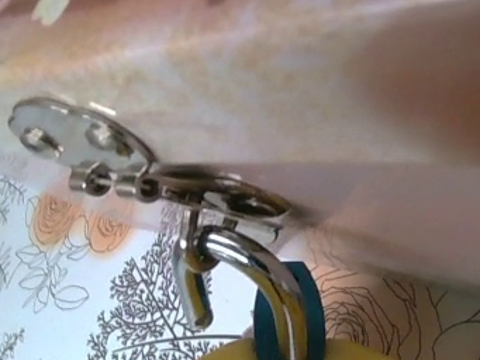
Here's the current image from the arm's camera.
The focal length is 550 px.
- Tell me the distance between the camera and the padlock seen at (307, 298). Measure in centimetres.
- 8.7 centimetres.
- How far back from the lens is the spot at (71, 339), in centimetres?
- 18.3 centimetres.
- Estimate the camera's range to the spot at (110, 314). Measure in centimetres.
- 17.4 centimetres.
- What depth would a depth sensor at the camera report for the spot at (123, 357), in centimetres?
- 16.2 centimetres.
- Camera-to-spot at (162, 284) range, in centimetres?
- 16.3 centimetres.
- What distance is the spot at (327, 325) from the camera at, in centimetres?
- 12.0 centimetres.
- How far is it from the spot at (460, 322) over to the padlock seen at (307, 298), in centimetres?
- 3.4 centimetres.
